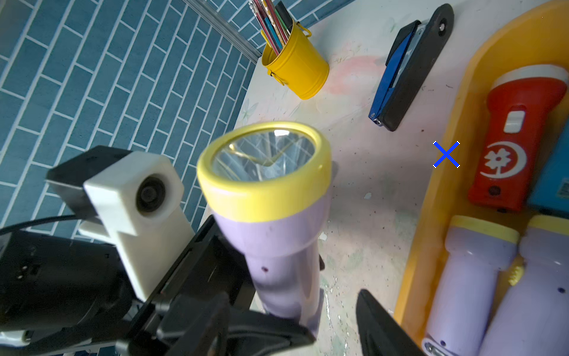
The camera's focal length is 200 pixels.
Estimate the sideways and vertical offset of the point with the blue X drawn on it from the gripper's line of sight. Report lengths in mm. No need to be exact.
right: 140, up: 31
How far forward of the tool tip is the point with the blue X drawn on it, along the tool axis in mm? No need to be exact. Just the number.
109
